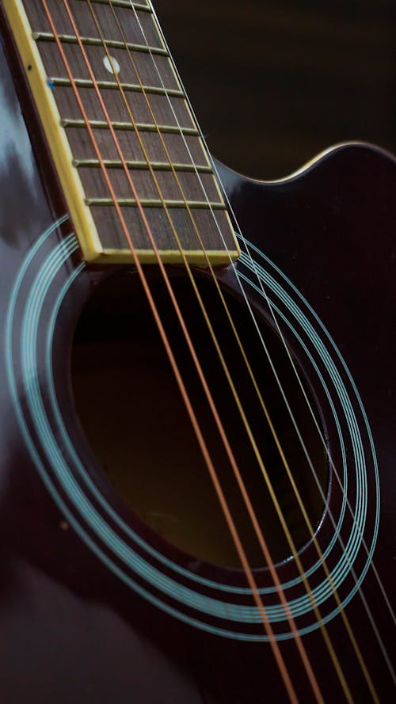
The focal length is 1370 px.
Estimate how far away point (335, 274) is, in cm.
58.8
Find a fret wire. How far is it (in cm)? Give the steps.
Position in the image: (153, 203)
Opposite edges: (85, 201), (224, 206)
Span in the image = sqrt((224 - 85)^2 + (206 - 201)^2) = 139 px
Actual span ≈ 5.3 cm
Distance = focal length * actual span / span in the image = 1370 * 5.3 / 139 = 52.2 cm
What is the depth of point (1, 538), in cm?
44.3
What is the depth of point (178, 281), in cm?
54.1
